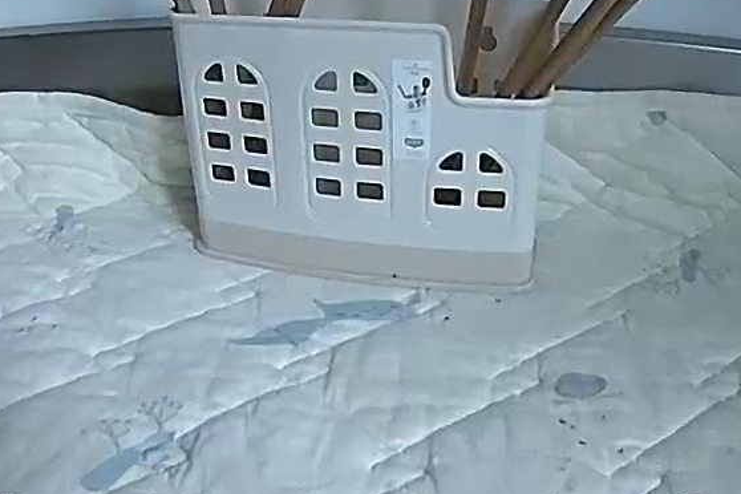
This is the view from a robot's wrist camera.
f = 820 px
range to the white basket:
41 cm
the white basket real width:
19 cm
